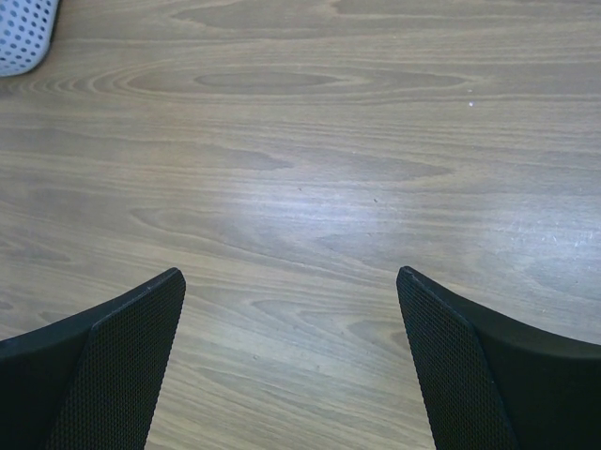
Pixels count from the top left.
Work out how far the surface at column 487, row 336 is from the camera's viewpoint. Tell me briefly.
The surface at column 487, row 336 is at a depth of 8.0 cm.

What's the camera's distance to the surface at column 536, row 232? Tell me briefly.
From the lens, the surface at column 536, row 232 is about 25.9 cm away.

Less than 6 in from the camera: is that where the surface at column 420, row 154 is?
no

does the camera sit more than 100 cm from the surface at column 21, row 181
no

